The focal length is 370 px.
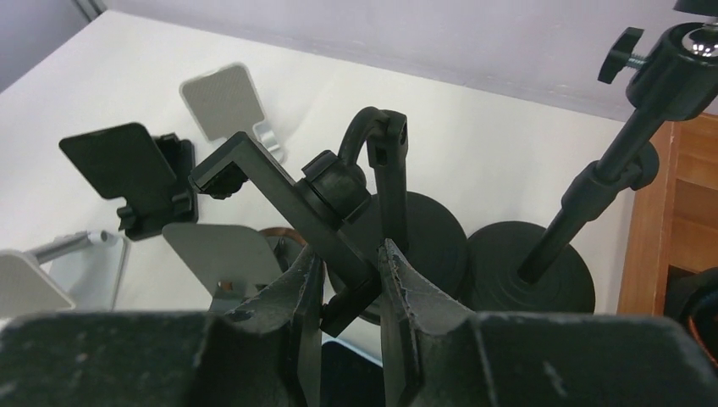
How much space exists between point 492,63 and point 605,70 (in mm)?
293

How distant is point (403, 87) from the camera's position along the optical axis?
448mm

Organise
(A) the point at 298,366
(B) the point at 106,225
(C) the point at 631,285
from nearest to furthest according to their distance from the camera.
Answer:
(A) the point at 298,366 < (C) the point at 631,285 < (B) the point at 106,225

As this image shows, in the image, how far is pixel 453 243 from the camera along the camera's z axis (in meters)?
0.283

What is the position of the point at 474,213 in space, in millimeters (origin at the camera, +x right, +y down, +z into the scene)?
(113, 8, 351)

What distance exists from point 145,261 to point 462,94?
0.387 metres

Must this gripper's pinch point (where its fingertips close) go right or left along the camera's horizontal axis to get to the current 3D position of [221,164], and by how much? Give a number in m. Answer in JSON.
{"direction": "left", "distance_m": 0.042}

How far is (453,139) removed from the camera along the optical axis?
0.400m

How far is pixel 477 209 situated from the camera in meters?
0.353

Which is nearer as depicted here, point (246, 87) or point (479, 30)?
point (246, 87)

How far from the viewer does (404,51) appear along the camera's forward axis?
453mm

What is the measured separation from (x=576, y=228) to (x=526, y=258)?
0.088 metres

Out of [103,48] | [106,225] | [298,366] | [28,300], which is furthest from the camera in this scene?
[103,48]

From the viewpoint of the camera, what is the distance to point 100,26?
559mm

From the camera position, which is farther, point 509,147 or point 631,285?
point 509,147

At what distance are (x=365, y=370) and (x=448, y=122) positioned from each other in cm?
27.5

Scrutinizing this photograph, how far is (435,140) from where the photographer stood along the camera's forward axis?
1.316 feet

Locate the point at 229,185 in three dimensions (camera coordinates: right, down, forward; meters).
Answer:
(-0.043, -0.007, 0.124)

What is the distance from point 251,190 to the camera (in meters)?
0.381

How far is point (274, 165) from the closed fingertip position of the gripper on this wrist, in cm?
5.0

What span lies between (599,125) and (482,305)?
0.847 ft

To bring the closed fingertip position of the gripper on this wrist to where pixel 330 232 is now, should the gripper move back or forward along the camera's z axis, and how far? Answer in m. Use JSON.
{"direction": "back", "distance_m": 0.033}

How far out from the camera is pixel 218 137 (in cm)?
36.9

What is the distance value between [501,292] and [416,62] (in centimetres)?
30.1

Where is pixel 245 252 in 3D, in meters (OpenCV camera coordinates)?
(-0.070, 0.030, 0.230)

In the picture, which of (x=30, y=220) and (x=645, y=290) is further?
(x=30, y=220)

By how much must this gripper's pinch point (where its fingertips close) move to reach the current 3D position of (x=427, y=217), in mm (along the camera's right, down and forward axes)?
(58, -7, 145)
